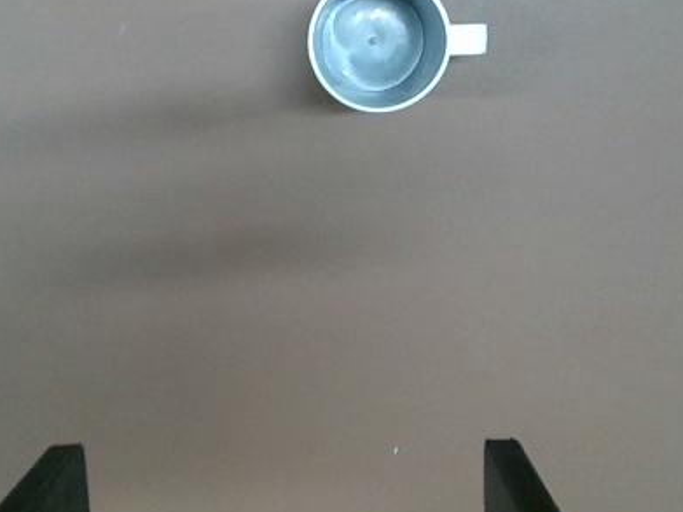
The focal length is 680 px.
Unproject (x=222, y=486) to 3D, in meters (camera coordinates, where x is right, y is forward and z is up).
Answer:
(-0.102, 0.594, -0.197)

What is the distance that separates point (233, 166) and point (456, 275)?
7.49 inches

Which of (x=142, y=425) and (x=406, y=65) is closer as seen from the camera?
(x=406, y=65)

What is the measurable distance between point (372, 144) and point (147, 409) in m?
0.290

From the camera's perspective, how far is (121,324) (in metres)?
0.545

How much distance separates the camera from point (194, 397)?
0.565 m

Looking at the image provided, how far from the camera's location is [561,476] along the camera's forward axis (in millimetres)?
586

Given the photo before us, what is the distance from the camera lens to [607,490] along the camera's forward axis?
590 mm

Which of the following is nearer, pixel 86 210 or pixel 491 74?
pixel 491 74

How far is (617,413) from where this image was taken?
56.6 cm

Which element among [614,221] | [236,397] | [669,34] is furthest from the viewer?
[236,397]

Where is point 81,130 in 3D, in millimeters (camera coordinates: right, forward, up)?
(-194, 493, 94)

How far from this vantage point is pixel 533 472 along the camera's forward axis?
137 mm

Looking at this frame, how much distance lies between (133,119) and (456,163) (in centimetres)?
24.1

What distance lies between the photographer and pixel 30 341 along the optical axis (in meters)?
0.551

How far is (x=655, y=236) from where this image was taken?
51.5 cm

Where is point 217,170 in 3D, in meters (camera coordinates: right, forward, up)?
(-0.093, 0.502, 0.065)

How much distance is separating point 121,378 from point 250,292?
5.26 inches

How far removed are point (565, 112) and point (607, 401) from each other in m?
0.241

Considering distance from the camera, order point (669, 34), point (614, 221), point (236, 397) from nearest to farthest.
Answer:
point (669, 34) → point (614, 221) → point (236, 397)

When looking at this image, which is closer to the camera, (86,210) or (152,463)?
(86,210)

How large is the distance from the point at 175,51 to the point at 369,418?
32.9 cm

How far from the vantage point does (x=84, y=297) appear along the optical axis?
1.763 ft
